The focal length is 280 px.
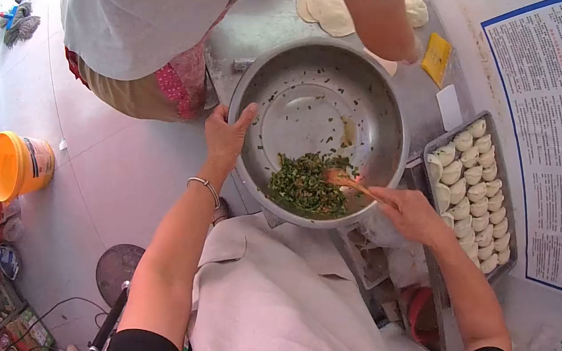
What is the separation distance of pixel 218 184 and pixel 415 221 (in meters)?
0.315

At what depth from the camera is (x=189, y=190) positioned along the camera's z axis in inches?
15.39

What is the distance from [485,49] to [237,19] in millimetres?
746

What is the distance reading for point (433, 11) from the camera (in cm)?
69.9

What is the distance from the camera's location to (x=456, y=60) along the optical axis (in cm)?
74.1

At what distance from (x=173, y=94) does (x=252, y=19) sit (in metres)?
0.290

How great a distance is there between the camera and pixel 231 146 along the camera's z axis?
0.451m

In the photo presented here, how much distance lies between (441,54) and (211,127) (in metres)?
0.744

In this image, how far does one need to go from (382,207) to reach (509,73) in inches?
25.23

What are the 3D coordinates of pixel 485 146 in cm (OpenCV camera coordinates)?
(64.6, -10.4, 69.2)

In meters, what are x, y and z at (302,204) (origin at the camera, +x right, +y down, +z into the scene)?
(0.045, 0.062, 0.580)

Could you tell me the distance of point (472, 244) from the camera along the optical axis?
692 mm

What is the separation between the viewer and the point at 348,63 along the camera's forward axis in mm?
596

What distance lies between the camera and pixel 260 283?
1.088 feet

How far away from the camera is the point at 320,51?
0.584m

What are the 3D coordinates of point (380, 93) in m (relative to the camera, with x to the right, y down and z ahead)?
(0.228, -0.195, 0.592)

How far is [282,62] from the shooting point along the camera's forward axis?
1.883 feet
